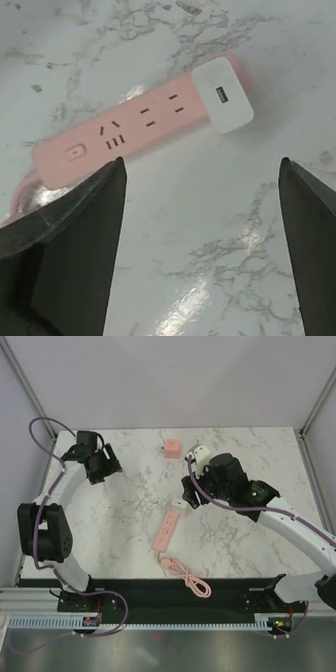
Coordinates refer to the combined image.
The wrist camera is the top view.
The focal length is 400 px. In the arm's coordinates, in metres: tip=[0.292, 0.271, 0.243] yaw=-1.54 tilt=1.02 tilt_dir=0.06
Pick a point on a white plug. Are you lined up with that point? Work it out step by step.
White plug: at (223, 95)
Where the gripper would land if it went straight down: (215, 174)
Gap right in the image: about 0.008 m
Gap up in the image: about 0.058 m
Image right, in the arm's axes = (cos(yaw), sin(yaw)) = (cos(-1.54), sin(-1.54)) = (0.031, -1.000)
Image up, in the arm's axes = (-sin(yaw), cos(yaw)) = (1.000, 0.031)
Move = gap right * image right + gap up * image up = 0.008 * (0.031, -1.000) + 0.058 * (1.000, 0.031) = (0.058, -0.006) m
Target = tip + move = (0.292, 0.271) + (0.058, -0.006) = (0.350, 0.265) m
Distance to move = sqrt(0.058^2 + (-0.006)^2) = 0.058 m
Lined up (within 0.02 m)? 0.058 >= 0.02, so no
